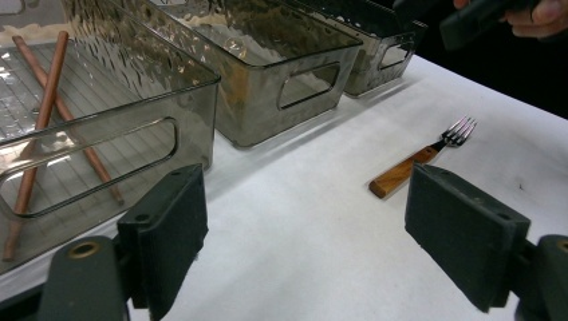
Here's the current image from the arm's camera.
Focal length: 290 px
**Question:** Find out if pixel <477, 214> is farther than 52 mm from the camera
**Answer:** Yep.

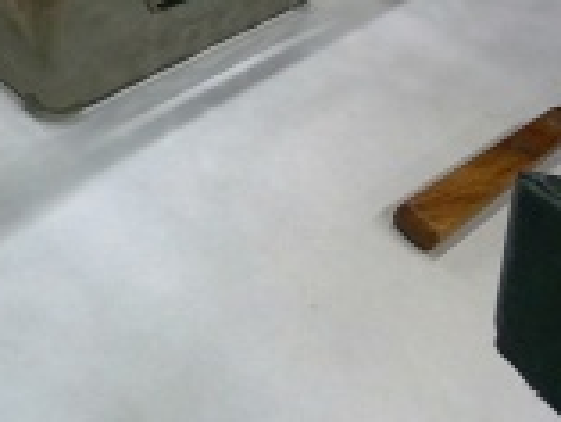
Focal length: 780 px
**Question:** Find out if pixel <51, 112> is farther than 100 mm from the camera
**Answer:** Yep.

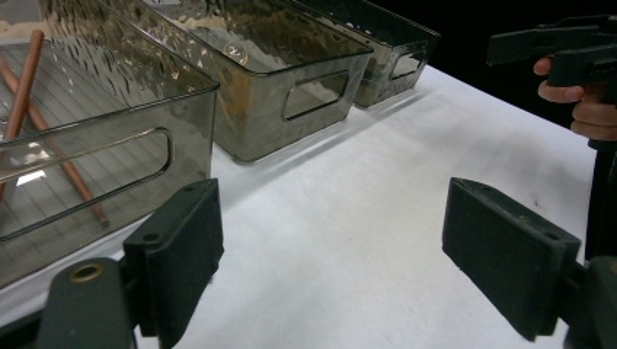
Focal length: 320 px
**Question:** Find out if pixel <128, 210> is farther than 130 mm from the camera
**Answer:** Yep.

